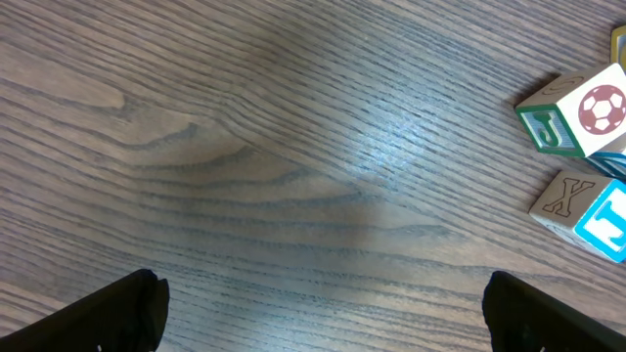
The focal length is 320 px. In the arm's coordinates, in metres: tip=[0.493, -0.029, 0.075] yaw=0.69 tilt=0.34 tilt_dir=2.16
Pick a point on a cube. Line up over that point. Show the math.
Cube: pixel (572, 115)
Spot straight below the gripper: (307, 222)
Gap right in the picture: about 0.115 m
Gap up in the picture: about 0.056 m
Picture right, in the arm's axes = (cos(yaw), sin(yaw)) = (cos(0.69), sin(0.69)) = (0.771, 0.637)
Picture up, in the arm's axes = (-sin(yaw), cos(yaw)) = (-0.637, 0.771)
Move = gap right * picture right + gap up * picture up = 0.115 * (0.771, 0.637) + 0.056 * (-0.637, 0.771) = (0.053, 0.116) m
Target = tip + move = (0.493, -0.029) + (0.053, 0.116) = (0.546, 0.087) m
Distance to move = sqrt(0.053^2 + 0.116^2) = 0.128 m
Lined up before the move (within 0.02 m)? 0.128 >= 0.02, so no
